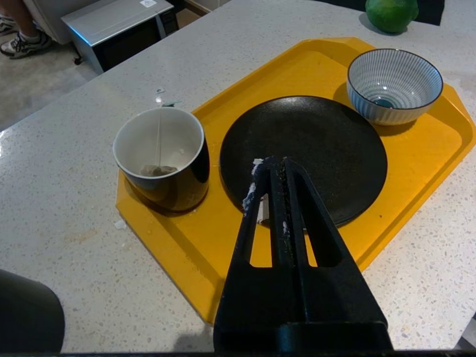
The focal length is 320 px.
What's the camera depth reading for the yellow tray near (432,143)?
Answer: 42.2 centimeters
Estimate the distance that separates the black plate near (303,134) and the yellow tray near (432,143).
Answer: 16.9 centimeters
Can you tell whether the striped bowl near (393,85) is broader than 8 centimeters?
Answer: Yes
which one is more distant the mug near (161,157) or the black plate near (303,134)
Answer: The black plate
